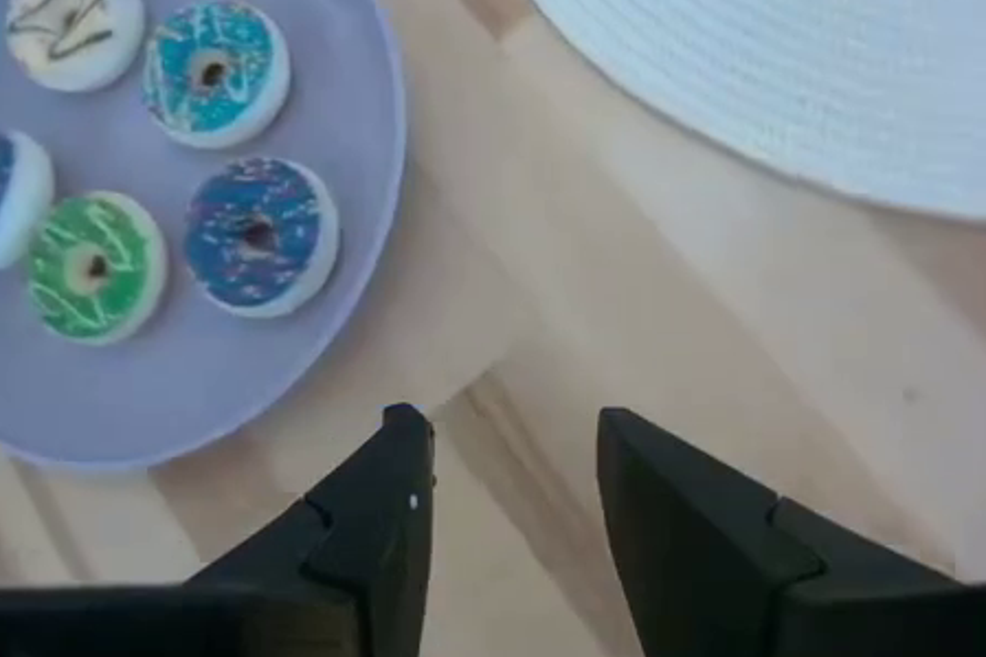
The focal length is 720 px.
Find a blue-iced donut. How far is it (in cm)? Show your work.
Location: (262, 212)
Opposite edges: (262, 159), (262, 317)
Size in the image = 317 − 159 = 158 px
Physical size ≈ 4.8 cm
Depth = focal length × physical size ÷ size in the image = 720 × 4.8 ÷ 158 = 21.9 cm
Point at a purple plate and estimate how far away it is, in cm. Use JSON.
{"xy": [126, 405], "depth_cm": 22.2}
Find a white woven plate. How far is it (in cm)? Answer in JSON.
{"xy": [901, 51], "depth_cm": 19.5}
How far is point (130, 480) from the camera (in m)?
0.235
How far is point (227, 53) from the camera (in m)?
0.223
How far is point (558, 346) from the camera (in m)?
0.208
